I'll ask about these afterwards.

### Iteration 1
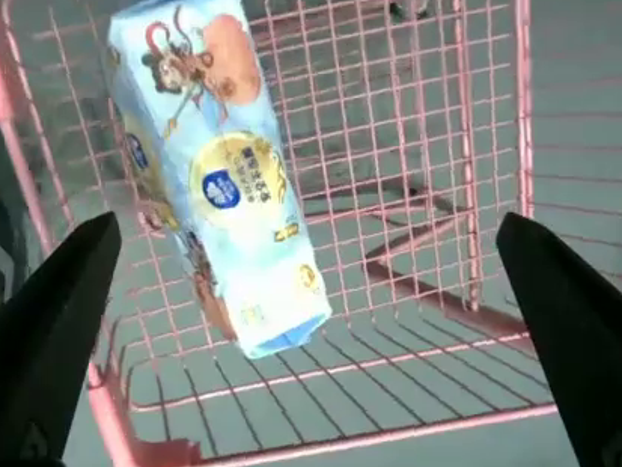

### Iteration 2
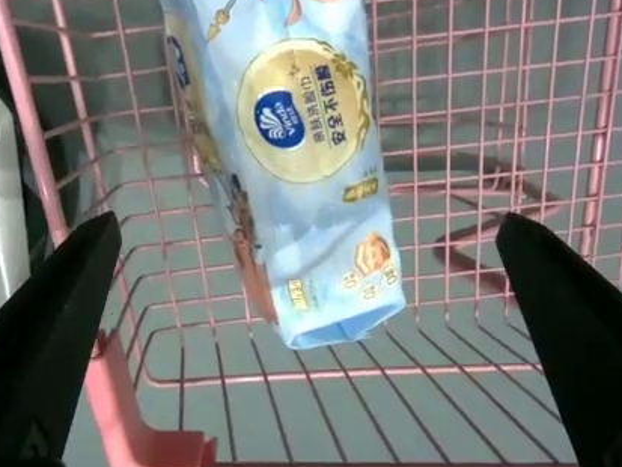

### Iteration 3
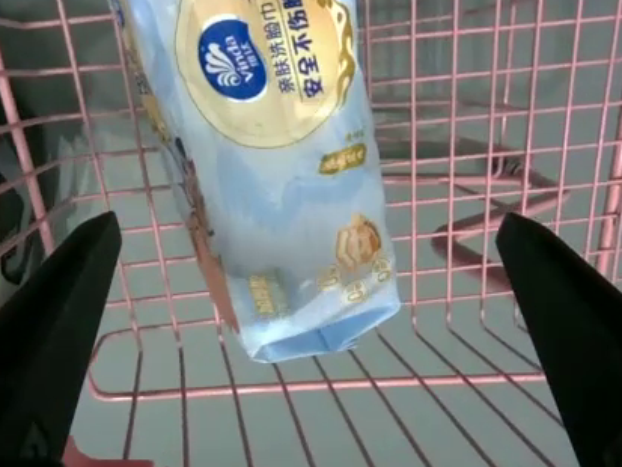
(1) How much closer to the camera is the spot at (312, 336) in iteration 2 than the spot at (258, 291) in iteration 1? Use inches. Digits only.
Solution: 1.9
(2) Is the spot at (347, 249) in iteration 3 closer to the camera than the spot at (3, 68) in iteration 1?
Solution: Yes

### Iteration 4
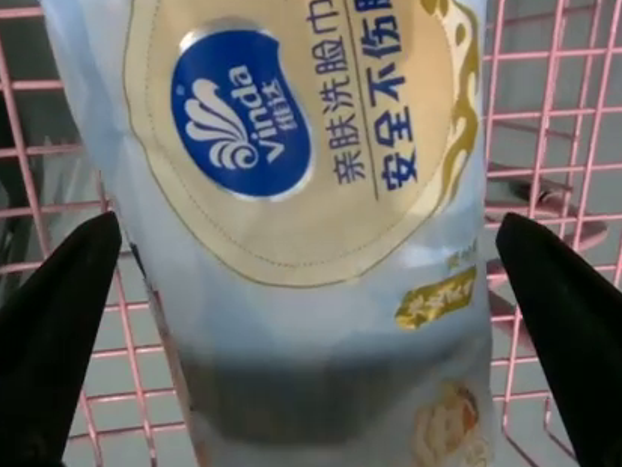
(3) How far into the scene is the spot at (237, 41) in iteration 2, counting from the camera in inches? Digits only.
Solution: 7.6
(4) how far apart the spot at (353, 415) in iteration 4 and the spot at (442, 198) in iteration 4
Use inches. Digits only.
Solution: 1.8

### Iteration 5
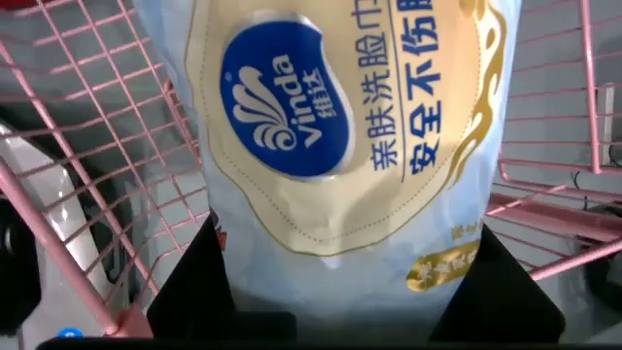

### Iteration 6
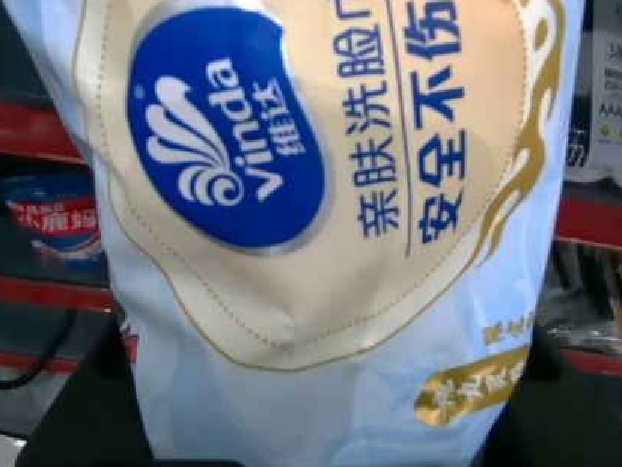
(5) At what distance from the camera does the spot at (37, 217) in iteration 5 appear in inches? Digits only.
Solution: 6.0
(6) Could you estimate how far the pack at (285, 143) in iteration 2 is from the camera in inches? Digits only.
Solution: 8.1
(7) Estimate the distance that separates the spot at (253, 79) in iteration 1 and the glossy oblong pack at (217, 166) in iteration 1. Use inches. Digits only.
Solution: 2.1
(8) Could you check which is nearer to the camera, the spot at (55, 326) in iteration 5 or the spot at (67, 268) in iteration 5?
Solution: spot at (67, 268) in iteration 5
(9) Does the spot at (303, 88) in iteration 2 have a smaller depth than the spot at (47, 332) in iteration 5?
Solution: Yes
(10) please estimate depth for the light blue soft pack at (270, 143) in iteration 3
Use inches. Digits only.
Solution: 6.2
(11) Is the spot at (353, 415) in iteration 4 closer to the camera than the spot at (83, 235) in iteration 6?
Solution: Yes
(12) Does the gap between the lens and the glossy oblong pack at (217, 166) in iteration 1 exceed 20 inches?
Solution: No
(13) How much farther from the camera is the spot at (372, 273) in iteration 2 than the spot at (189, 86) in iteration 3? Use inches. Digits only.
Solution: 3.4
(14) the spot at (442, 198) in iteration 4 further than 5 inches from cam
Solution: No
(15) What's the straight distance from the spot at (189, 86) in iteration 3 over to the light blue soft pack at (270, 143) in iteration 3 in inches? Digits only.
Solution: 1.2
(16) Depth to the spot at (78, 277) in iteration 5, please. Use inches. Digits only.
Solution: 6.4
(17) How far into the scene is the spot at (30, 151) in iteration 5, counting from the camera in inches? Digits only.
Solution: 23.5
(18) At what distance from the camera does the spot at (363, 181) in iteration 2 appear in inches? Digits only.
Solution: 8.7
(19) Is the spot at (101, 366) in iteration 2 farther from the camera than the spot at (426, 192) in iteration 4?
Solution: Yes
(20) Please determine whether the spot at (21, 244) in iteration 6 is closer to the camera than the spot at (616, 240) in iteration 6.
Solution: No
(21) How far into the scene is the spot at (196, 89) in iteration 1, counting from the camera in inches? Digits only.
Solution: 10.2
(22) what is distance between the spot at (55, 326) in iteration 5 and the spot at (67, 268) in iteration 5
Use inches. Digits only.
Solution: 27.0
